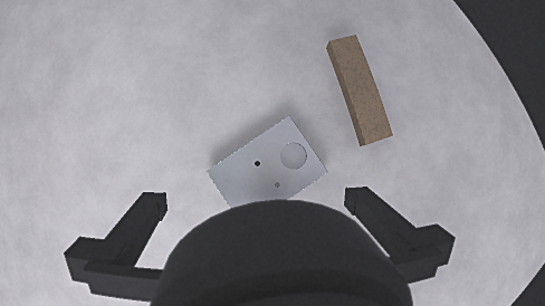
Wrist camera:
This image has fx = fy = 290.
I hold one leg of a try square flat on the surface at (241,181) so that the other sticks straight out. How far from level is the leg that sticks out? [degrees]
90°
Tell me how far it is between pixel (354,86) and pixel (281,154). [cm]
9.4 centimetres
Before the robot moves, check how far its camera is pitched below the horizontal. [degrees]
87°
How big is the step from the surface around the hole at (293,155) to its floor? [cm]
0.6 centimetres
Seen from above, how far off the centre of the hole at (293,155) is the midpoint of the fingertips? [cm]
4.1 centimetres
